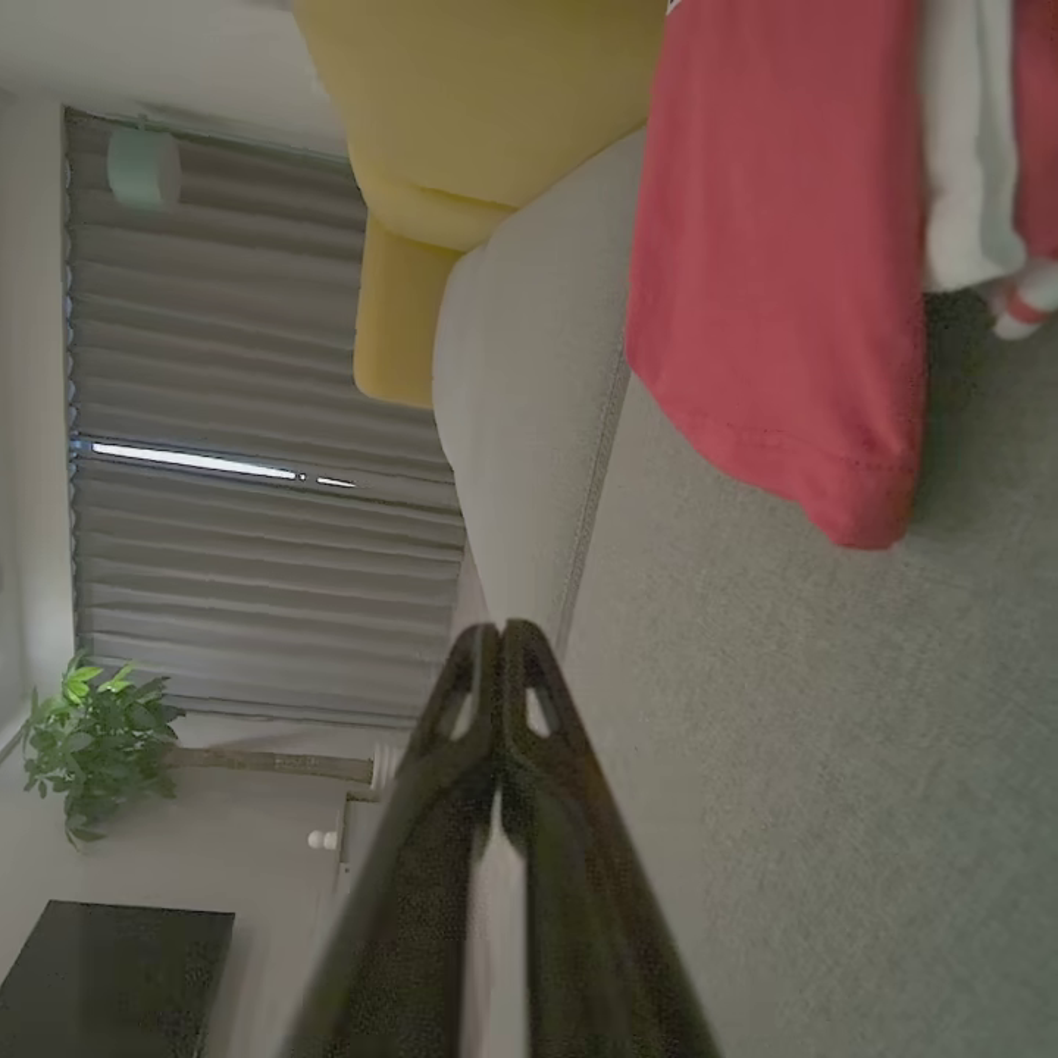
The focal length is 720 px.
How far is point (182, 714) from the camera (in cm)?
414.3
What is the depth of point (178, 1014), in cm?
242.6
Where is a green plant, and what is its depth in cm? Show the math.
Location: (94, 742)
Opposite edges: (25, 783), (164, 701)
Apparent size = sqrt((164 - 25)^2 + (783 - 701)^2) = 161 px
Physical size ≈ 70.4 cm
Depth = focal length * physical size / apparent size = 720 * 70.4 / 161 = 314.8 cm
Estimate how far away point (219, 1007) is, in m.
2.552
